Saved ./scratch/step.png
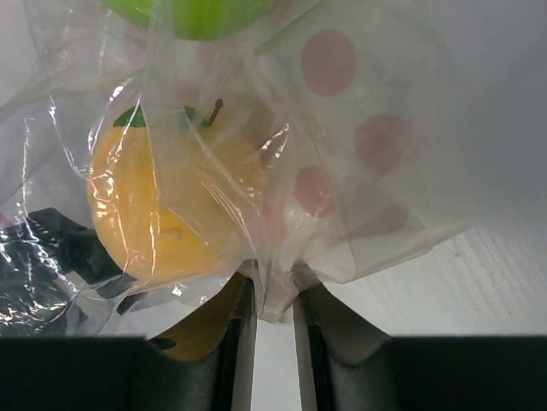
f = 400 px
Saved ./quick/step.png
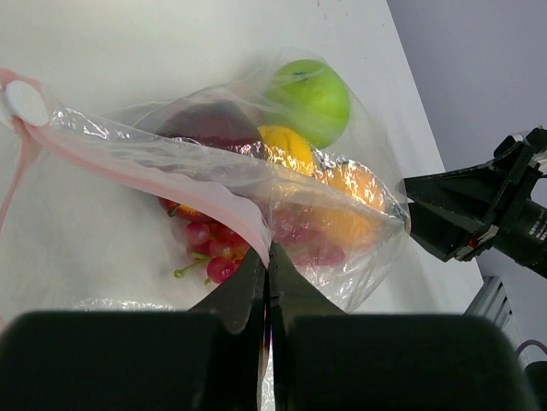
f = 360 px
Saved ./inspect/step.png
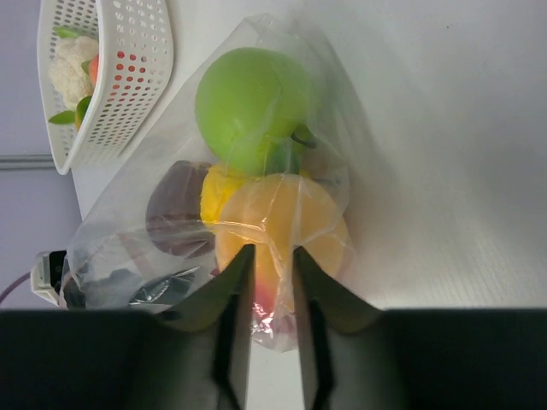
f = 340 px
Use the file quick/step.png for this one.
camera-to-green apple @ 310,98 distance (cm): 31.6
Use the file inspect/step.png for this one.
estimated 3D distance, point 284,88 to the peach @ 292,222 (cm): 8.0
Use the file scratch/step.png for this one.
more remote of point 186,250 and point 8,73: point 8,73
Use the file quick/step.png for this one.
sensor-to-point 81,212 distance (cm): 22.8
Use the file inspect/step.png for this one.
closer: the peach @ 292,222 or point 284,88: peach @ 292,222
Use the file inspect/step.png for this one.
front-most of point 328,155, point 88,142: point 328,155
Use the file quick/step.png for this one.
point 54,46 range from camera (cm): 23.9
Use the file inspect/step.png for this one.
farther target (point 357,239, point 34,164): point 34,164
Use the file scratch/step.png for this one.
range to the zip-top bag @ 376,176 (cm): 16.3
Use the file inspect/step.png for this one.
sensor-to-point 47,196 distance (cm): 84.3
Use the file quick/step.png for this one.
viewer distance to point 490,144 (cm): 64.2
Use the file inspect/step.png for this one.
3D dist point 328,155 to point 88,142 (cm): 35.9
